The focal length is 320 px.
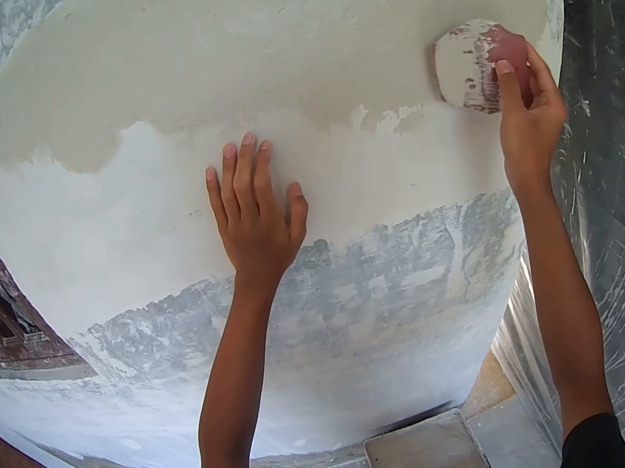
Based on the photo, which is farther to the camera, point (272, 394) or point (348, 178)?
point (272, 394)

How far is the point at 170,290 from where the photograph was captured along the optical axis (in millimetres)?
410

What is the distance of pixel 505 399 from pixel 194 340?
4.969 ft

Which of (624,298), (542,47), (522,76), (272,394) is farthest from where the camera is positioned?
(272,394)

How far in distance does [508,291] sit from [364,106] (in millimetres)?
498

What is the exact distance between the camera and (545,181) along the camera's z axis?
0.782 ft

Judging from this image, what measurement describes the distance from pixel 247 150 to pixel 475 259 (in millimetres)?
396

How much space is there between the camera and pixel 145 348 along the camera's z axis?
0.473 m

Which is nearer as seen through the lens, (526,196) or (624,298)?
(526,196)

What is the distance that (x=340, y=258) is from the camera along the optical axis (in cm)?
42.4

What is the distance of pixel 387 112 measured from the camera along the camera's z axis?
1.033 ft

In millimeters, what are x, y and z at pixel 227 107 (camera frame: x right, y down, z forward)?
(-88, -121, 287)

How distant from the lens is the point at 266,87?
281 millimetres

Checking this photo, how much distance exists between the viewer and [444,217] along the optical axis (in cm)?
41.0

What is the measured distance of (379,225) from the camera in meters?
0.402

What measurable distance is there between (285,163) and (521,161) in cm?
23.8

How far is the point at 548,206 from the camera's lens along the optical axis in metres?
0.241

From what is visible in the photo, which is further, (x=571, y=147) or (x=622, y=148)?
(x=571, y=147)

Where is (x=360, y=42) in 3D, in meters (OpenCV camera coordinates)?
(0.039, -0.188, 0.267)

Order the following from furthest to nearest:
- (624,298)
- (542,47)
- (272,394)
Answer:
1. (272,394)
2. (624,298)
3. (542,47)

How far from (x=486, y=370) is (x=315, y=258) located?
1.555 meters

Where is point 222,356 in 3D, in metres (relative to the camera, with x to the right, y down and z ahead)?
(-0.117, 0.150, 0.364)

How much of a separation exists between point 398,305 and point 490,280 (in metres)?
0.190
